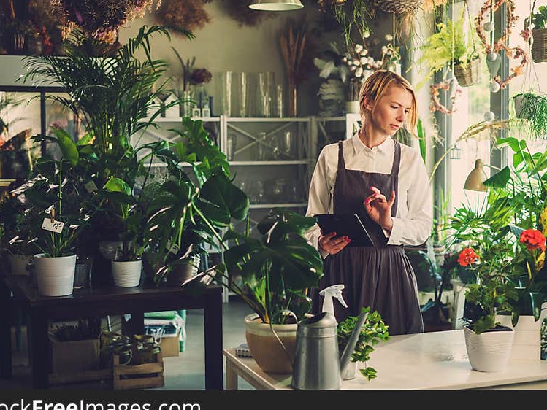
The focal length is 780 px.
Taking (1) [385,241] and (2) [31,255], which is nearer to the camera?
(1) [385,241]

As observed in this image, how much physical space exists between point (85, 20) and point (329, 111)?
3156 mm

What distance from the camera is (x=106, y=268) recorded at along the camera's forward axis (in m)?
3.68

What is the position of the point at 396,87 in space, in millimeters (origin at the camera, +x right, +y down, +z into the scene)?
(476, -458, 3000)

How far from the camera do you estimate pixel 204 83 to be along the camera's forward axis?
7.35 m

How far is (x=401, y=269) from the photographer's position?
121 inches

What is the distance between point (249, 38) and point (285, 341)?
5.71 meters

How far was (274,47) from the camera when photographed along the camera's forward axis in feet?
25.0

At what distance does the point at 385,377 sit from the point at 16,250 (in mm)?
2624

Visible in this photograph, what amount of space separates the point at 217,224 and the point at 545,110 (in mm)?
2671

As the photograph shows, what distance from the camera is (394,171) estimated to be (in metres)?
3.16

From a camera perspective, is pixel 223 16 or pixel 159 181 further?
pixel 223 16

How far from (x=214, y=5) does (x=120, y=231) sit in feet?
13.8

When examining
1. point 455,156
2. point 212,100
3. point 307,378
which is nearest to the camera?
point 307,378

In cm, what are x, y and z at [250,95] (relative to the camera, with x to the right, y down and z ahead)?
(-22, -104, 738)

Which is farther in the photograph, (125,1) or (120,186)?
(125,1)

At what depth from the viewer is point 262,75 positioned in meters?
7.39

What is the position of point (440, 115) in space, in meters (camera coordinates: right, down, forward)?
(1.34, -0.72, 6.19)

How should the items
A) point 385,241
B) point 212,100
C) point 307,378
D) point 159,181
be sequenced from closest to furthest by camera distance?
point 307,378 < point 385,241 < point 159,181 < point 212,100

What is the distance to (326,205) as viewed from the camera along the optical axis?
3.19m

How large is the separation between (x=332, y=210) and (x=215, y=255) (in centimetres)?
413

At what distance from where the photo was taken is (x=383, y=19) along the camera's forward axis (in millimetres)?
6602

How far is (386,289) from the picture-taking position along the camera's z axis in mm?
3048
